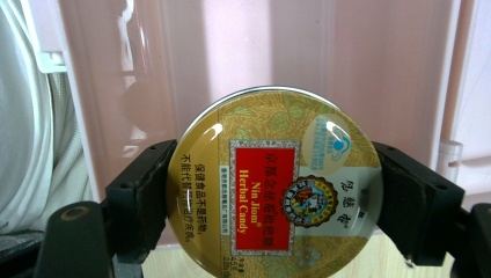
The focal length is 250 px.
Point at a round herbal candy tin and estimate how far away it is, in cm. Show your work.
Pixel: (275, 174)
Endpoints: (167, 181), (381, 181)
Apparent size = 381 - 167 = 214 px
Actual size ≈ 6.0 cm
Depth = focal length × actual size / apparent size = 250 × 6.0 / 214 = 7.0 cm
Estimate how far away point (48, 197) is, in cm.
30.0
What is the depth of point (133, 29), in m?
0.210
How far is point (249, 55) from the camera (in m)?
0.218
